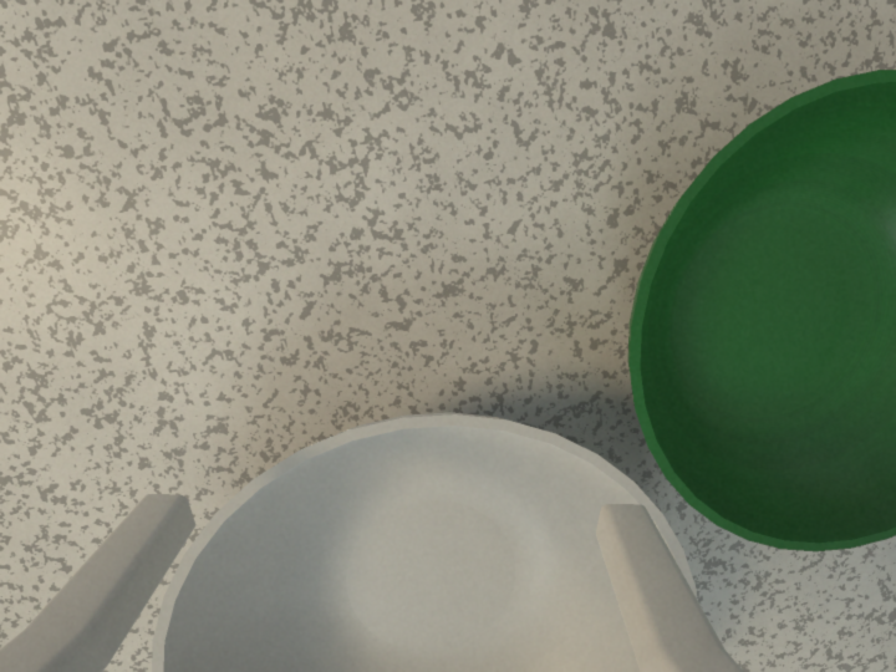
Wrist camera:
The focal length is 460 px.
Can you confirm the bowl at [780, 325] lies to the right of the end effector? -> Yes.
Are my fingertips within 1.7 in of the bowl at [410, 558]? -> No.
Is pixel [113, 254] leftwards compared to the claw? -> Yes.
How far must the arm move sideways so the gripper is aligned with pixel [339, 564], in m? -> 0.029 left
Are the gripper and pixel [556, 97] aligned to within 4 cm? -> No.
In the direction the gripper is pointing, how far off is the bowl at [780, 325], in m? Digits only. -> 0.082
